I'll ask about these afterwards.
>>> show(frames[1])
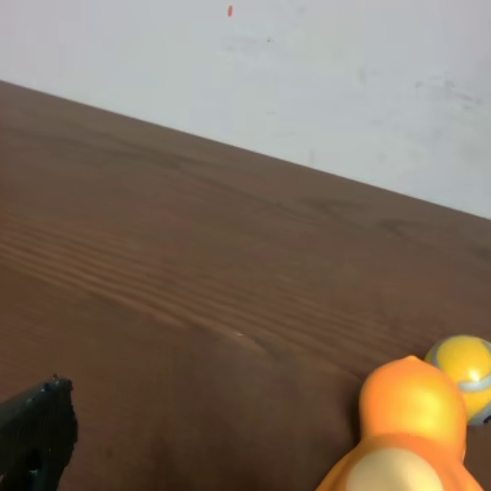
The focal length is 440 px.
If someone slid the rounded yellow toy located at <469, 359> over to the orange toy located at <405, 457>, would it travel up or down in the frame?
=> down
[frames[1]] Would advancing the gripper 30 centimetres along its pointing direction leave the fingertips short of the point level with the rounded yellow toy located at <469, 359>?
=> no
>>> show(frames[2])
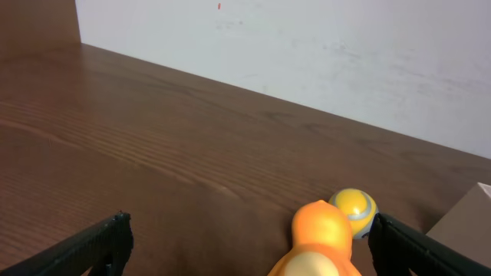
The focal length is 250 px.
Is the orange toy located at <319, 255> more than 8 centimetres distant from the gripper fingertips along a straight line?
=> yes
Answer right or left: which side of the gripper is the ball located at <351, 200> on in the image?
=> right
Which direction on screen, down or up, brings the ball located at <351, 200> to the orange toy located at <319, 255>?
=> down
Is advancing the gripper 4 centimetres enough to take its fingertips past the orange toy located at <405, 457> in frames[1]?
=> no
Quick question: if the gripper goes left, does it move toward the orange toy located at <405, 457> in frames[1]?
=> no
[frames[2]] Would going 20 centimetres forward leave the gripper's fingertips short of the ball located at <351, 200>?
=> no
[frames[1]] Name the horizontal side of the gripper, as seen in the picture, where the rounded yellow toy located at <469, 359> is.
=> right
